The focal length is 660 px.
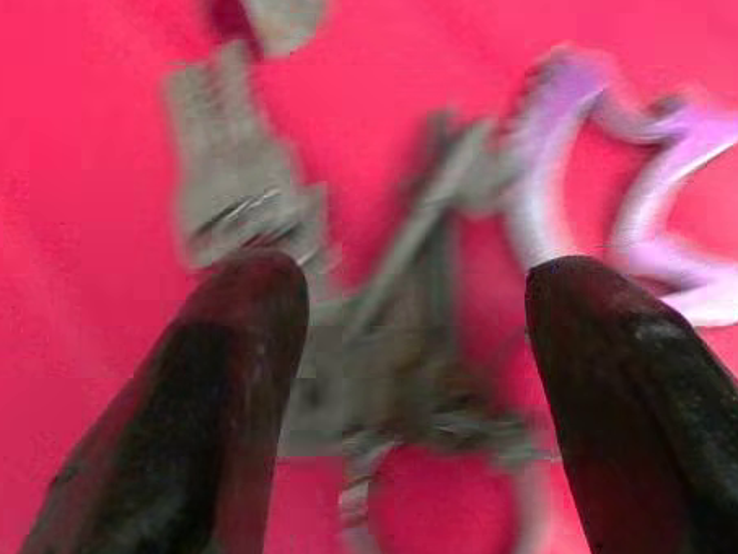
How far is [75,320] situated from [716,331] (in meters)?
0.122

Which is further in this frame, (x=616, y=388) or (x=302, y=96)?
(x=302, y=96)

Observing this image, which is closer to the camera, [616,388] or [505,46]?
[616,388]

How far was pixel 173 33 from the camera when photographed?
0.462 ft

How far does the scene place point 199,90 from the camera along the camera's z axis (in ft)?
0.448

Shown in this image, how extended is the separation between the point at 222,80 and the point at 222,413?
9.2cm

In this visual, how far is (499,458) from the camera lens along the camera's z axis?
112 millimetres

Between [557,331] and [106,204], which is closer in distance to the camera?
[557,331]

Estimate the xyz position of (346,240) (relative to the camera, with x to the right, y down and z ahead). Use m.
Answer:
(-0.004, -0.007, 0.126)

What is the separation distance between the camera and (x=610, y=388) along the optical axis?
6.9 centimetres

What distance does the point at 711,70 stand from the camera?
12.3 centimetres

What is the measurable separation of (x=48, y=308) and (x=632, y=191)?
11.7cm

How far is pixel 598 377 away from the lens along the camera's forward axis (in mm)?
72

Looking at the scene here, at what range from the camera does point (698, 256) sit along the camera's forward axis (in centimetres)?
11.8

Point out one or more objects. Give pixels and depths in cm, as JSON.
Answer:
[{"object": "pale purple star-shaped charm", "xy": [631, 201], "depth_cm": 12.1}]

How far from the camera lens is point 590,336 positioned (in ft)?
0.249

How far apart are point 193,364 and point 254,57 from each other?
9.0 centimetres

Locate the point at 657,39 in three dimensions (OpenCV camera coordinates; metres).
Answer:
(0.057, -0.047, 0.125)
